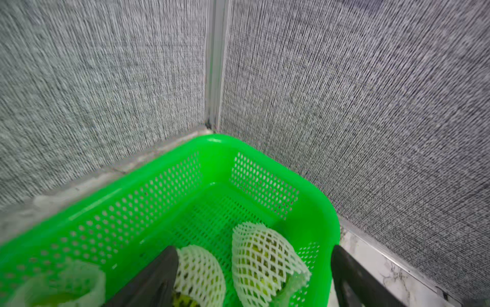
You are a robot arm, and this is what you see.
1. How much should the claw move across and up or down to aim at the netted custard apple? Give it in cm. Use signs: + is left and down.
(-1.3, 9.4)
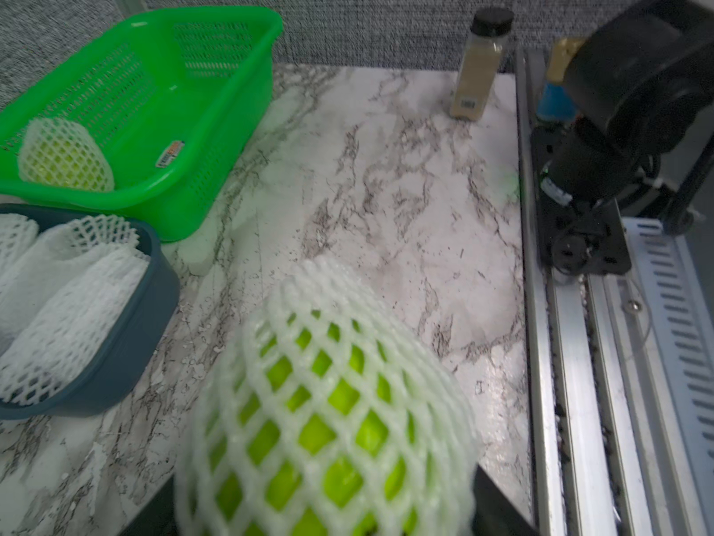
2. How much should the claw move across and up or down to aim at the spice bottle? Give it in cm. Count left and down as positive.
(-18.5, -13.3)
